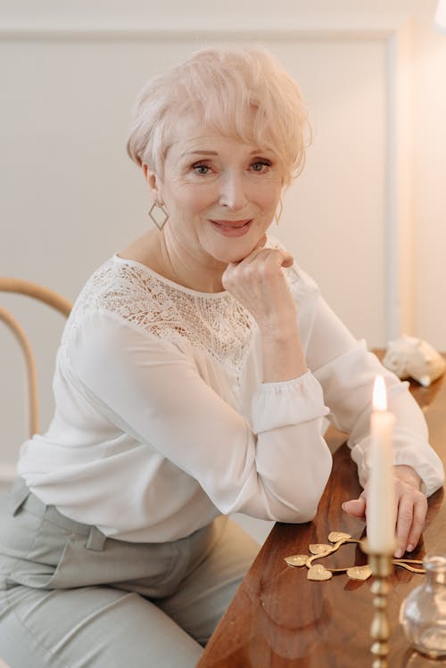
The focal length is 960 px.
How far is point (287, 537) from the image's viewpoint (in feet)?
4.10

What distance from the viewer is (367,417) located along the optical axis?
1.57m

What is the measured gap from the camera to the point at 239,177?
4.58ft

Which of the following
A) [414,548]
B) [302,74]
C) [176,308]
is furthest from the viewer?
[302,74]

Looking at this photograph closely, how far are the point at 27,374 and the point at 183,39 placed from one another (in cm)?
117

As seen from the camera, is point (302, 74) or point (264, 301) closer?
point (264, 301)

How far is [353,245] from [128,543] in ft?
4.72

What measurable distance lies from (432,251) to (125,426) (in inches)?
59.0

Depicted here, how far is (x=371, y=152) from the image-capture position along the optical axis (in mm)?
2631

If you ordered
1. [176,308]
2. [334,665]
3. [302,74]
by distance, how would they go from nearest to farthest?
[334,665], [176,308], [302,74]

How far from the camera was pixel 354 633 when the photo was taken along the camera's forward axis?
0.98 m

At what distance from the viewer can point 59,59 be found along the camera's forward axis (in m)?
2.70

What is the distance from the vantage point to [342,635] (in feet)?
3.19

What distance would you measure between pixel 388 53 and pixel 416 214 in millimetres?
435

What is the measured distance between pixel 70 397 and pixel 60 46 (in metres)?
1.53

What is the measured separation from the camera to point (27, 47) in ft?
8.88

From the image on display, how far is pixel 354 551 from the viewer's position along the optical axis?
46.5 inches

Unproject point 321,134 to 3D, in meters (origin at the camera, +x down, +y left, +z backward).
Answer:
(-0.55, -0.27, -2.63)

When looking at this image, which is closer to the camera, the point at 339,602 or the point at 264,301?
the point at 339,602

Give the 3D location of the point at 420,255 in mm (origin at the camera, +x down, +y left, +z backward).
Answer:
(-218, -548, -2674)

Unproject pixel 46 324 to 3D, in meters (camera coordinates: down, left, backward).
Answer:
(-0.03, 0.53, -2.91)

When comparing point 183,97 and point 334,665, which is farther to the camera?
point 183,97

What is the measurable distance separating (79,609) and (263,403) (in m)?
0.41
